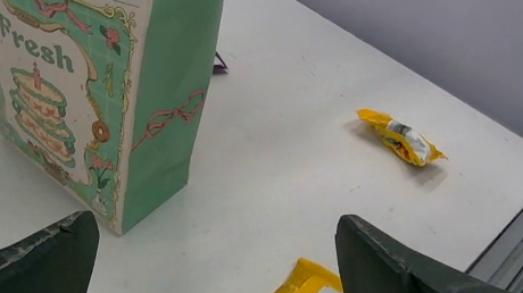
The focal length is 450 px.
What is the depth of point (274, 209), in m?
0.524
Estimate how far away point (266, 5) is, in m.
0.907
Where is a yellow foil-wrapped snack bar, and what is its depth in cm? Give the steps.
Pixel: (396, 135)
Edge pixels: (362, 109), (431, 161)
Size in the image = √((431 − 362)² + (161 − 109)²) = 86 px
True size ≈ 11.9 cm
Depth = focal length × true size / size in the image = 450 × 11.9 / 86 = 62.3 cm
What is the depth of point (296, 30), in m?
0.850
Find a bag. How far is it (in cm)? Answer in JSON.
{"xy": [104, 38], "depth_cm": 33.0}
